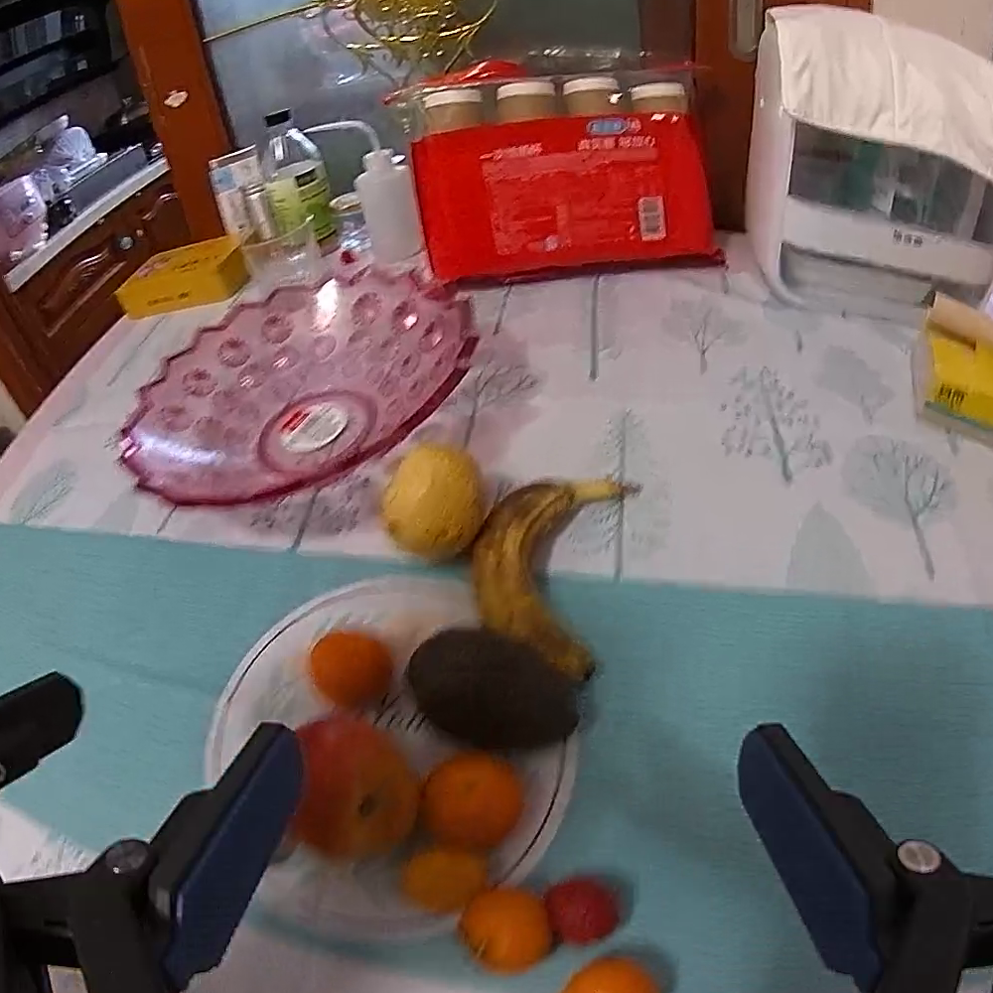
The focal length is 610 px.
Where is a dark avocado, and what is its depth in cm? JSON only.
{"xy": [482, 686], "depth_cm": 27.3}
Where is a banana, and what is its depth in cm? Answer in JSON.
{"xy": [531, 511], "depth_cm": 34.9}
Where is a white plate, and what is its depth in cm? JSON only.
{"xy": [345, 902], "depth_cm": 25.3}
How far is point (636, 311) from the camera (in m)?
0.514
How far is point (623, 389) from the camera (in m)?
0.448
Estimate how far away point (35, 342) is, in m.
1.030
